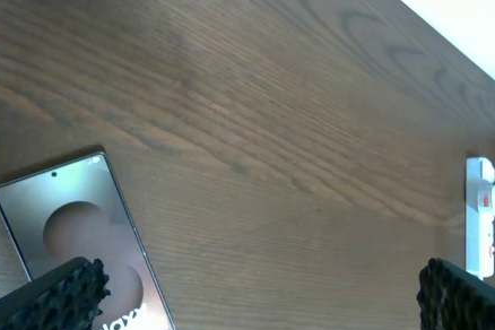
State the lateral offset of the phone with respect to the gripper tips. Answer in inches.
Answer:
5.8 left
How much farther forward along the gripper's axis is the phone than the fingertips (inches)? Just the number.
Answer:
6.0
